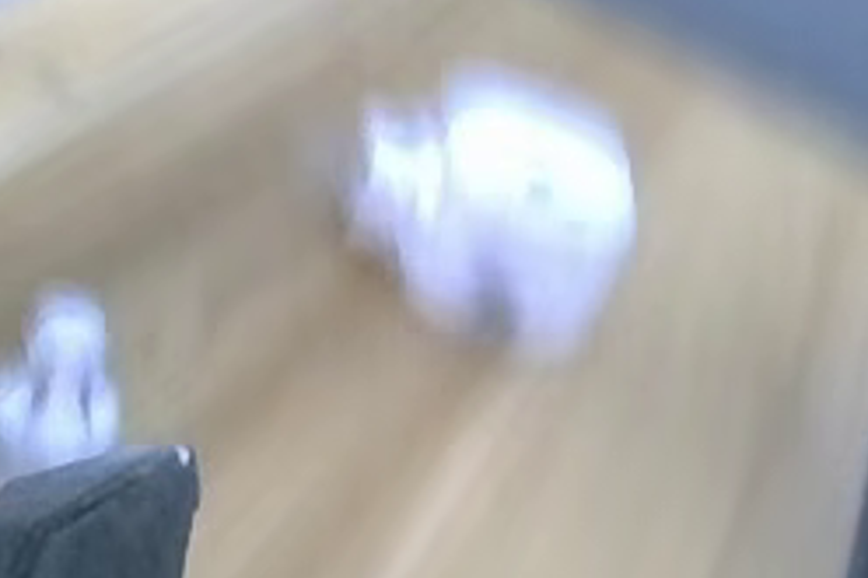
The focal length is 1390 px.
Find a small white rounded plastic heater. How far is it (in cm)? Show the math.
Position in the image: (495, 208)
Edges: (359, 159), (631, 250)
Size in the image = √((631 − 359)² + (250 − 159)²) = 287 px
Actual size ≈ 8.0 cm
Distance from the camera = focal length × actual size / size in the image = 1390 × 8.0 / 287 = 38.7 cm
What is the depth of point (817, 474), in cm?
40.3
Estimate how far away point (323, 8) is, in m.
0.50
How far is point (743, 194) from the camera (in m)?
0.52
